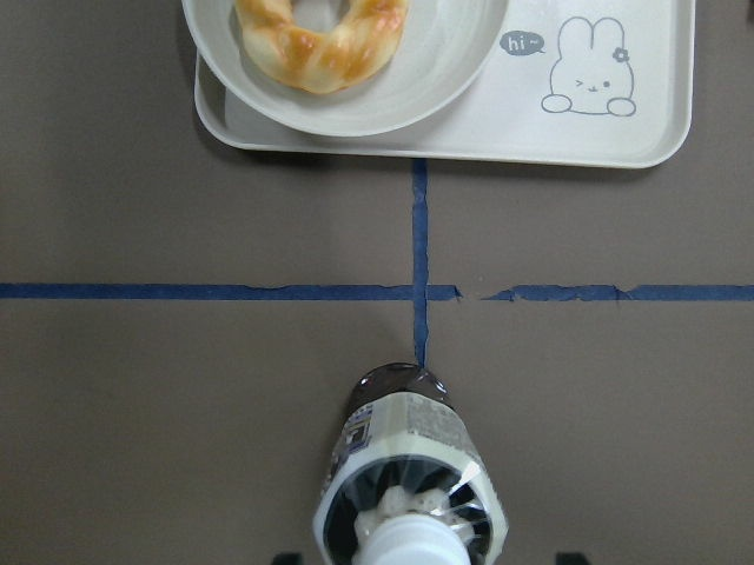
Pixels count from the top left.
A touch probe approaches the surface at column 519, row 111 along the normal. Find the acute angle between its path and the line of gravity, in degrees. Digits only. 1
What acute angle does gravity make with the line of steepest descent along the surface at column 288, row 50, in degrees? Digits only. 79
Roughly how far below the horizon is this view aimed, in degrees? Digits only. 89
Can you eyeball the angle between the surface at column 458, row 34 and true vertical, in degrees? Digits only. 76
